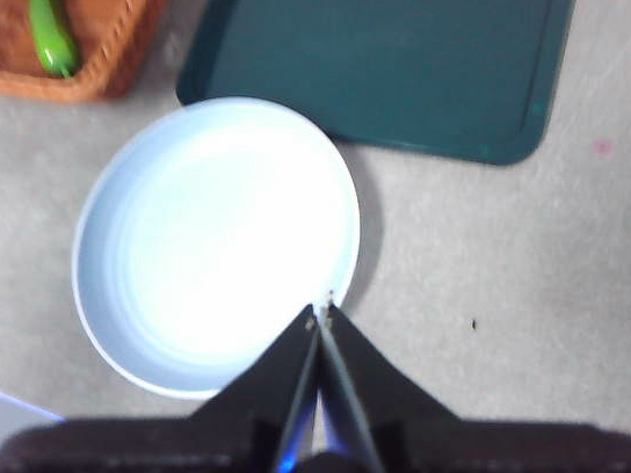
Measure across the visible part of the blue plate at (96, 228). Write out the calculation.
Actual size ≈ 19.9 cm
Edges: (85, 329), (336, 149)
Size in the image = √((336 − 85)² + (329 − 149)²) = 309 px
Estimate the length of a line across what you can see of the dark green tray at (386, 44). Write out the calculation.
Actual size ≈ 26.9 cm
Edges: (206, 7), (560, 65)
Size in the image = √((560 − 206)² + (65 − 7)²) = 359 px
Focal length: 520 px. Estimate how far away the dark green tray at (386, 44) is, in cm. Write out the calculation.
Distance from the camera = focal length × actual size ÷ size in the image = 520 × 26.9 ÷ 359 = 39.0 cm
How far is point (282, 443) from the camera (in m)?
0.08
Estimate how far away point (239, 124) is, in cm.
37.4
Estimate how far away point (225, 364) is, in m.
0.34
